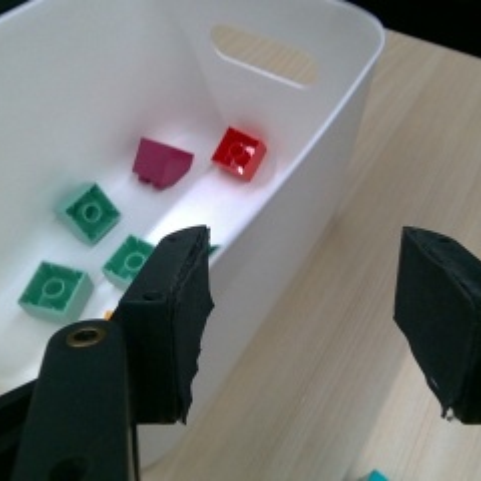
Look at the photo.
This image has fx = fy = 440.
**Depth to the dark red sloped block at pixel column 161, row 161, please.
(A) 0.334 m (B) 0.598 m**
A

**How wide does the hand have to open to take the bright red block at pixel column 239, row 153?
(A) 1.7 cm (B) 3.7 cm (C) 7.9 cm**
B

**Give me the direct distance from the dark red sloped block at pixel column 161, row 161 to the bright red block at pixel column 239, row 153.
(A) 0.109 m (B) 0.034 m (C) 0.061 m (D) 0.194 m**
C

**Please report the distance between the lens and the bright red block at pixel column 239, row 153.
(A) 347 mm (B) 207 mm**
A

